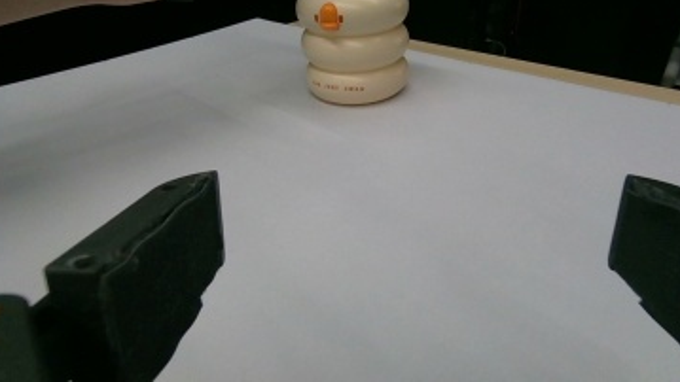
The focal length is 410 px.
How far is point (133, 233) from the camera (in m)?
0.063
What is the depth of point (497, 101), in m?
0.385
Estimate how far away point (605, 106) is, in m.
0.363
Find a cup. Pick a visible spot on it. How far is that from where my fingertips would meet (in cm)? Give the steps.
Where the fingertips would meet: at (407, 178), depth ≈ 11.2 cm
Cup: at (351, 10), depth ≈ 33.8 cm
Forward = object depth − fingertip depth = 33.8 − 11.2 = 22.6 cm
Right of the fingertips ≈ -2.8 cm
Down from the fingertips ≈ -12.5 cm
Distance = √(forward² + right² + down²) = √(22.6² + (-2.8)² + (-12.5)²) = 26.0 cm
